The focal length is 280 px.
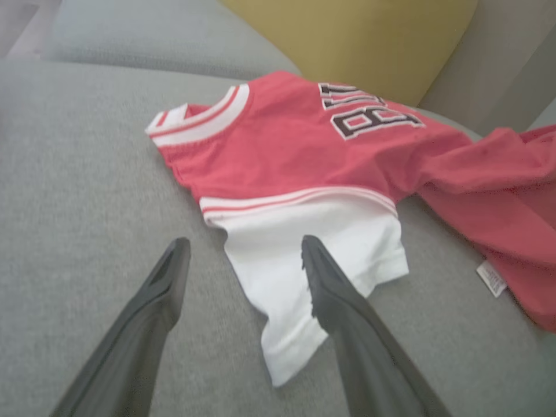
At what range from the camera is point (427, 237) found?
0.830 feet

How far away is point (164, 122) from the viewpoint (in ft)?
0.692

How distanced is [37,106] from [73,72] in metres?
0.093

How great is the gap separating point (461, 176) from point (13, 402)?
0.299m

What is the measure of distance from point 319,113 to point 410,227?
0.125 m

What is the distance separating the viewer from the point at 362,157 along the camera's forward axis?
0.761 feet

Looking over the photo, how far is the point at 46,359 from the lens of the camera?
0.339ft

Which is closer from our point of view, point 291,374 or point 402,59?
point 291,374

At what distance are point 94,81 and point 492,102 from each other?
828mm

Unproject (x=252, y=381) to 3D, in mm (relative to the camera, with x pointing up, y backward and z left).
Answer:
(-84, -132, 12)

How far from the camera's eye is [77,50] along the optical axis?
17.74 inches

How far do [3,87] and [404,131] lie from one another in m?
0.344

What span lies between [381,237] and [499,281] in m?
0.132

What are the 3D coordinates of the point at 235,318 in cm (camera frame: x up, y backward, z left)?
(-5.8, -14.7, 2.3)

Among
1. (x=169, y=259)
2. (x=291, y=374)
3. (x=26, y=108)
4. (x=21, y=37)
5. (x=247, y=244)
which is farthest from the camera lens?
(x=21, y=37)

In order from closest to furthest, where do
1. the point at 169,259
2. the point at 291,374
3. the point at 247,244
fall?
1. the point at 169,259
2. the point at 291,374
3. the point at 247,244

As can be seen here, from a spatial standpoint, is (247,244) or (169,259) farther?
(247,244)

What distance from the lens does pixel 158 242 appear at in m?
0.158

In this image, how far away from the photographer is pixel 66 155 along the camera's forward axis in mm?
181

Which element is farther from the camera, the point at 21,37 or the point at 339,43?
the point at 21,37

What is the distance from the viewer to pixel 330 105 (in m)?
0.256

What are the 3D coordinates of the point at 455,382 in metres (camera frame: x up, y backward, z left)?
(-0.109, -0.181, -0.111)

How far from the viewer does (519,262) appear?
0.788 feet
